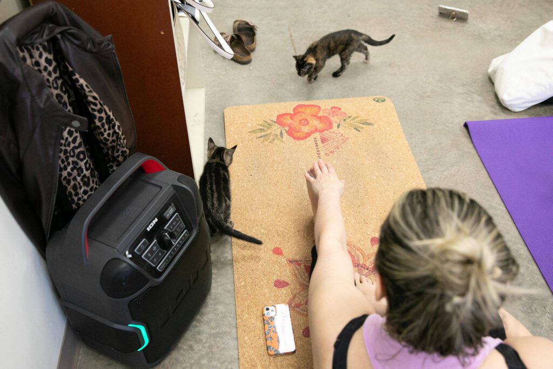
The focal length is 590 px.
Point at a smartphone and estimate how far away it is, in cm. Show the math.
Position in the image: (278, 329)
Endpoints: (275, 304), (282, 354)
Apparent span = sqrt((282 - 275)**2 + (354 - 304)**2) = 50 px
Physical span ~ 12.7 cm
Depth = focal length * physical span / apparent span = 590 * 12.7 / 50 = 149.9 cm
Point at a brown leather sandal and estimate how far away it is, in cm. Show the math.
Position in the image: (236, 48)
Endpoints: (222, 32), (250, 62)
Apparent span = sqrt((250 - 222)**2 + (62 - 32)**2) = 41 px
Physical span ~ 17.1 cm
Depth = focal length * physical span / apparent span = 590 * 17.1 / 41 = 246.1 cm
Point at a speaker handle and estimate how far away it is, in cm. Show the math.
Position in the image: (99, 201)
Endpoints: (62, 256), (144, 154)
Apparent span = sqrt((144 - 62)**2 + (256 - 154)**2) = 131 px
Physical span ~ 27.2 cm
Depth = focal length * physical span / apparent span = 590 * 27.2 / 131 = 122.5 cm
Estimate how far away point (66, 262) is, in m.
1.24
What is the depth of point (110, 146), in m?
1.31
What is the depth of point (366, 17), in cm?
273.1
